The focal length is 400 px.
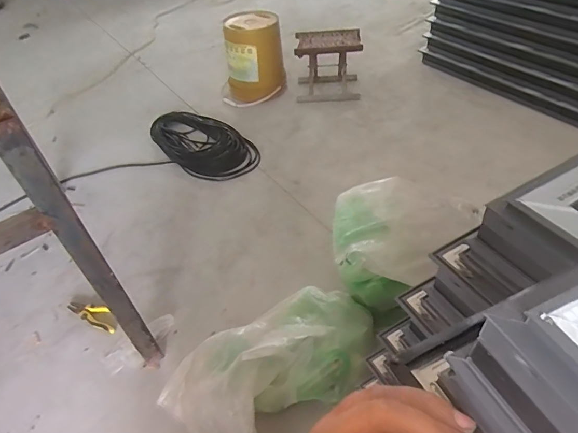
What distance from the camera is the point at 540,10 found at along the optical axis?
1684 mm

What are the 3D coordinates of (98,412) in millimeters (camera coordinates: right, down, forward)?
(-467, 482, 985)

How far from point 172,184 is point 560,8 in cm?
169.7

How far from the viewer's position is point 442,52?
2.08m

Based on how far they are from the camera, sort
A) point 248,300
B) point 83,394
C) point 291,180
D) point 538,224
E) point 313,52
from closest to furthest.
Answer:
point 538,224
point 83,394
point 248,300
point 291,180
point 313,52

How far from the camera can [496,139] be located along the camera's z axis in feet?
5.38

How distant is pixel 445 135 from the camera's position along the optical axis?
1.71m

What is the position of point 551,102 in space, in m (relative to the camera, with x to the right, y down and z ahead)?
(1.108, -0.481, 1.719)

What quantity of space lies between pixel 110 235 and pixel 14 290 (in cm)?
32.8

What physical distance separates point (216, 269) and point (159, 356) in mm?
332

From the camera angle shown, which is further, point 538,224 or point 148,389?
point 148,389

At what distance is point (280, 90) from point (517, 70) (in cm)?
108.5

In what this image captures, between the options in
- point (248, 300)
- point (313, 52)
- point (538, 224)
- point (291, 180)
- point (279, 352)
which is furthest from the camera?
point (313, 52)

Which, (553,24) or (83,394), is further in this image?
(553,24)

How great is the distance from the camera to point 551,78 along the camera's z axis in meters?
1.70

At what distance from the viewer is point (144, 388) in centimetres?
102.2

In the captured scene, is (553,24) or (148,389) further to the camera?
(553,24)

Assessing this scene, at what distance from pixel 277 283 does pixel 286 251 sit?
111 millimetres

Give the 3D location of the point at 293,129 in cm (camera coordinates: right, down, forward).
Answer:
(2.2, -39.9, 186.3)

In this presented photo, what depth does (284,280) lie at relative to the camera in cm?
126.5

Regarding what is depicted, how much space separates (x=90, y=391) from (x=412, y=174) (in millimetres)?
1304

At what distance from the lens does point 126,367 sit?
1.05 metres

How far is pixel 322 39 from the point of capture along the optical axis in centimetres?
192.8
